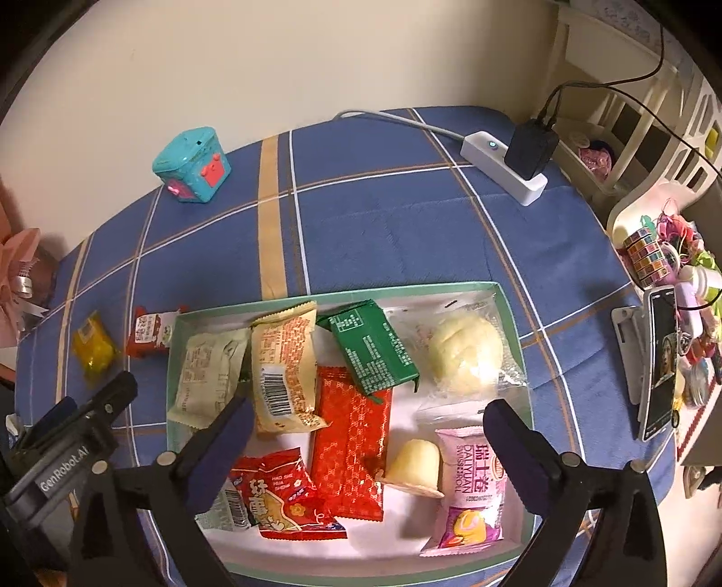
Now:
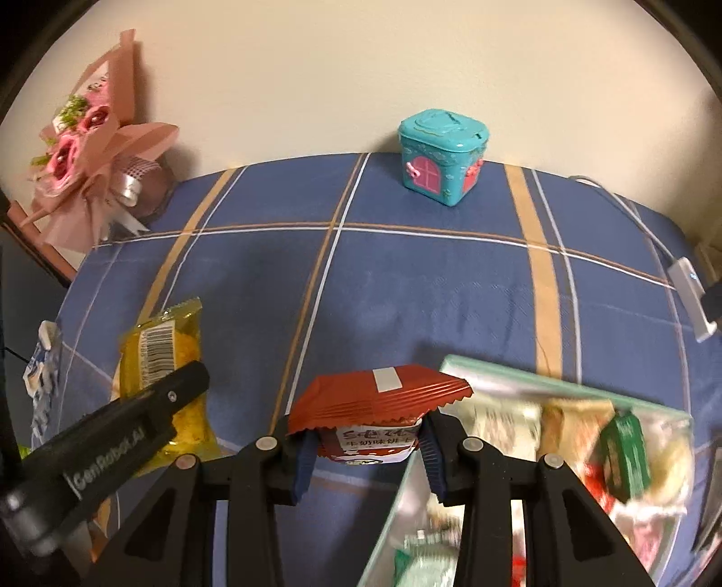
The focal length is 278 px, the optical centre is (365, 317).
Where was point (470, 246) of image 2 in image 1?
[214, 227]
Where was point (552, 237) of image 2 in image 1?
[286, 183]
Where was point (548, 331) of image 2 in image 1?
[271, 264]
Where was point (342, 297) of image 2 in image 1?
[142, 303]
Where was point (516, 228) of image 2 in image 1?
[253, 193]
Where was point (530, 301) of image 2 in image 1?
[255, 247]
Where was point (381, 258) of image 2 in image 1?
[160, 266]
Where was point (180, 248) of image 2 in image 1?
[67, 313]
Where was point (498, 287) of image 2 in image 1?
[230, 249]
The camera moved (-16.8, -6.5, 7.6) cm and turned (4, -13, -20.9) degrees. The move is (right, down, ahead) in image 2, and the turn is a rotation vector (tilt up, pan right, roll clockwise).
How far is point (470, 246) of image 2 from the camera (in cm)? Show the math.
Same point in image 1: (214, 227)
Lens distortion: too large to triangulate
Depth ≈ 24.7 cm
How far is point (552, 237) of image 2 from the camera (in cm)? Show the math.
Same point in image 1: (286, 183)
Lens distortion: too large to triangulate
Depth ≈ 24.2 cm
